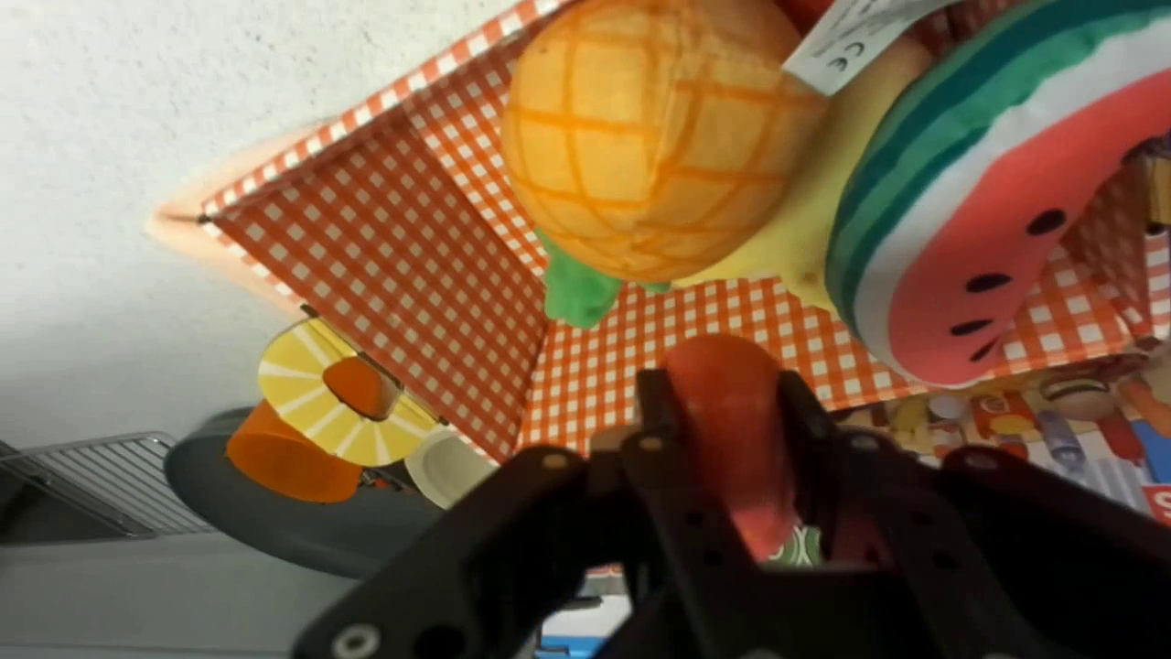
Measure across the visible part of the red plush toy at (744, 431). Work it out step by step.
Physical span ≈ 5.1 cm
Opposite edges: (709, 335), (785, 541)
Span in pixels = √((785 - 709)² + (541 - 335)²) = 220 px
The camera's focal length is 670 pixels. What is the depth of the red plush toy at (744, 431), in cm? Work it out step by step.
Distance = focal length × physical span / span in pixels = 670 × 5.1 / 220 = 15.5 cm
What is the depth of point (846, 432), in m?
0.13
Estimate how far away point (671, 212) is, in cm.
17.2
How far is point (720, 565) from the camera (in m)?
0.09
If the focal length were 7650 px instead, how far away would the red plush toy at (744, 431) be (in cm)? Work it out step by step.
Distance = focal length × physical span / span in pixels = 7650 × 5.1 / 220 = 177.3 cm
